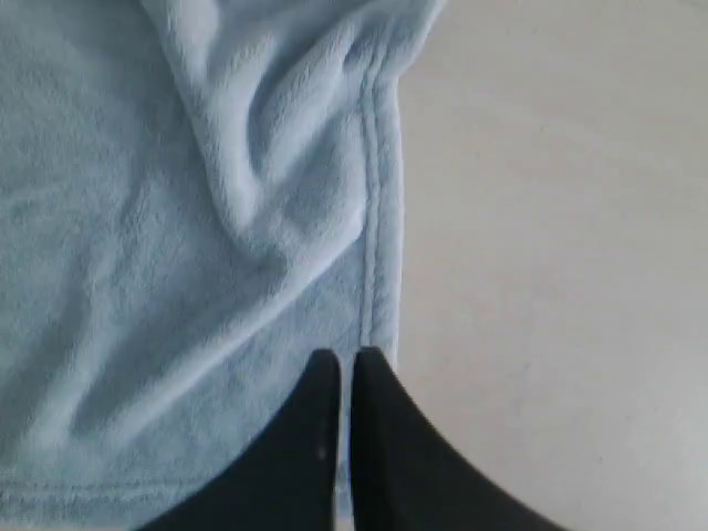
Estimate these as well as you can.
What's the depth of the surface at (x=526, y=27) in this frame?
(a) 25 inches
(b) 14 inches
b

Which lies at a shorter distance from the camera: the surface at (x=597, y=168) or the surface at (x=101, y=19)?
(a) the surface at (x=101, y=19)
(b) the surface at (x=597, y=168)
a

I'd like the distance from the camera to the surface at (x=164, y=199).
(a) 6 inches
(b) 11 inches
b

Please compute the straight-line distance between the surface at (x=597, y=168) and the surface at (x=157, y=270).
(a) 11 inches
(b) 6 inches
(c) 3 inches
a

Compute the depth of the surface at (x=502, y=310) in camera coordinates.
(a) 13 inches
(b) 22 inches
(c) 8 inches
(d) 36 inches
a

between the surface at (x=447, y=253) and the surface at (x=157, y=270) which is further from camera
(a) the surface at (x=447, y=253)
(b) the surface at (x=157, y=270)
a

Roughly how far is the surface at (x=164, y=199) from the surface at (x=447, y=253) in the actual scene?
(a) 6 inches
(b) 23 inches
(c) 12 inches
a

